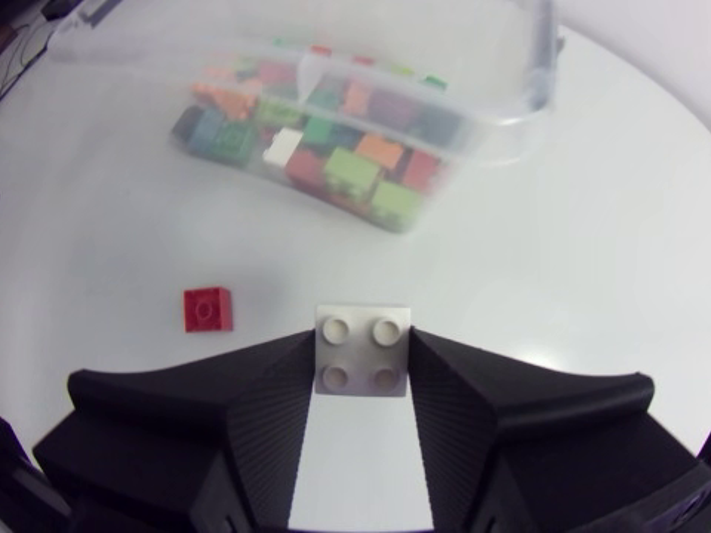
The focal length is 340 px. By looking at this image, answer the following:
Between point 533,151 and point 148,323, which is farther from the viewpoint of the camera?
point 533,151

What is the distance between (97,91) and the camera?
1.039ft

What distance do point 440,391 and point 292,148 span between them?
8.34 inches

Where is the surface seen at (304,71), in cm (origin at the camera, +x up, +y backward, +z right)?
(5.4, -8.2, -1.5)

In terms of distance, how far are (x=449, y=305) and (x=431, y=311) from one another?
0.046ft

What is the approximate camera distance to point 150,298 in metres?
0.25

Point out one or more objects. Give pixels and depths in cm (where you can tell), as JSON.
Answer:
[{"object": "white brick", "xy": [360, 356], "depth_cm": 10.2}, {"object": "clear container", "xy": [499, 126]}]

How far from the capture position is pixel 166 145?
0.28m

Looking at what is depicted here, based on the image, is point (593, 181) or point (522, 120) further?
point (593, 181)

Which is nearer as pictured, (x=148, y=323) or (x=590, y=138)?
(x=148, y=323)

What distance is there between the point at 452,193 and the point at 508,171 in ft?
0.20

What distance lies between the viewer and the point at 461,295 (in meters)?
0.24

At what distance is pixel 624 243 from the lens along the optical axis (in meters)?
0.24

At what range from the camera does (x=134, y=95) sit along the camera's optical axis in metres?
0.31

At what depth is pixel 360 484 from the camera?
8.27 inches

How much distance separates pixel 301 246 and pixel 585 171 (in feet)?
0.90

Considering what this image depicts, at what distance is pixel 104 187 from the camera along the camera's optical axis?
0.28 metres

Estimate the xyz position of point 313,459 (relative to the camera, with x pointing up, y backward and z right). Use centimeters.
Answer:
(-14.1, -21.6, -3.1)
